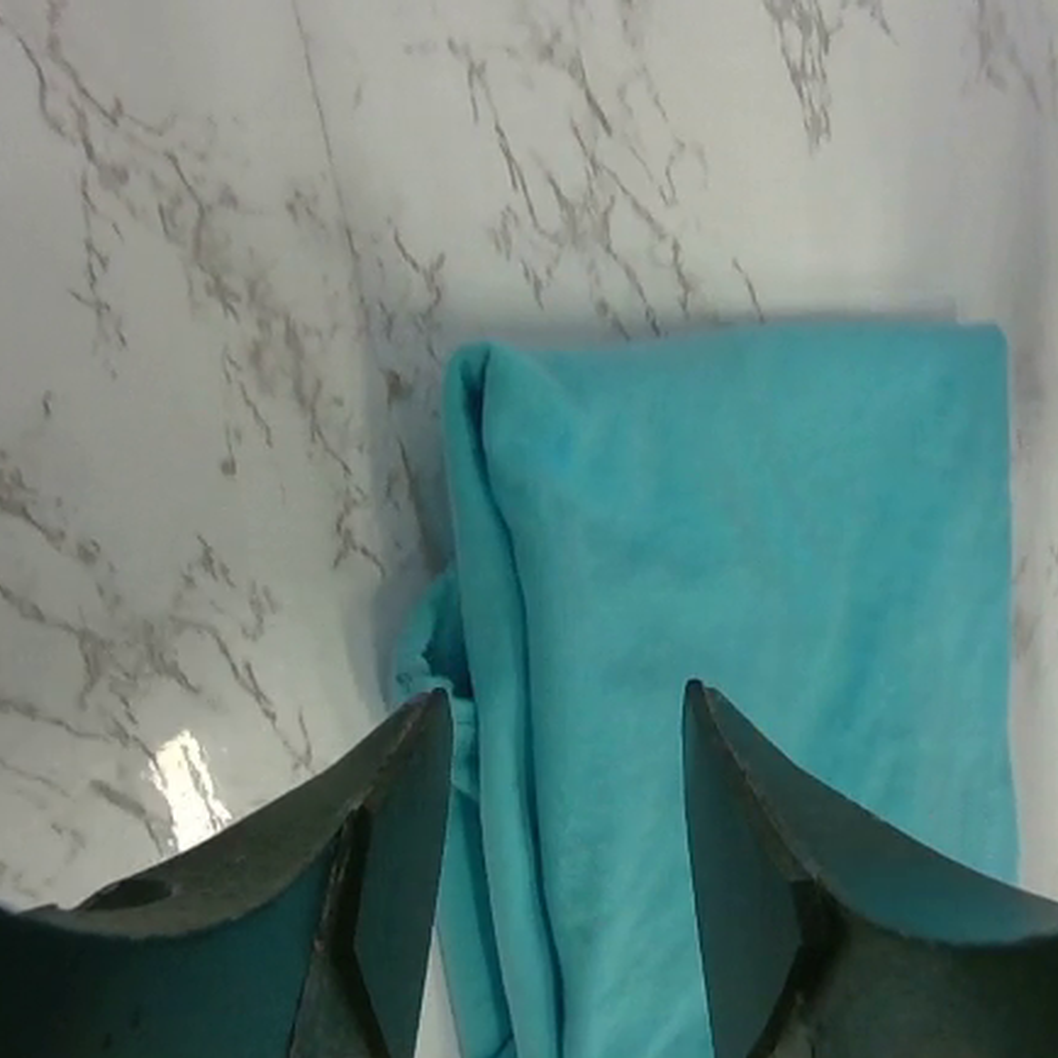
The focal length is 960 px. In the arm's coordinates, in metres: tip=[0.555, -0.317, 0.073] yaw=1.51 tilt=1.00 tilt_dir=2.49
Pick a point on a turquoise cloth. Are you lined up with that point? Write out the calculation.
Turquoise cloth: at (761, 513)
Spot straight below the gripper: (396, 665)
Gap right in the picture: about 0.093 m
Gap up in the picture: about 0.028 m
Picture right, in the arm's axes = (cos(yaw), sin(yaw)) = (cos(1.51), sin(1.51)) = (0.061, 0.998)
Picture up, in the arm's axes = (-sin(yaw), cos(yaw)) = (-0.998, 0.061)
Move = gap right * picture right + gap up * picture up = 0.093 * (0.061, 0.998) + 0.028 * (-0.998, 0.061) = (-0.022, 0.095) m
New position = tip + move = (0.555, -0.317) + (-0.022, 0.095) = (0.533, -0.222) m
Distance to move = sqrt((-0.022)^2 + 0.095^2) = 0.098 m
Lined up (within 0.02 m)? 0.098 >= 0.02, so no
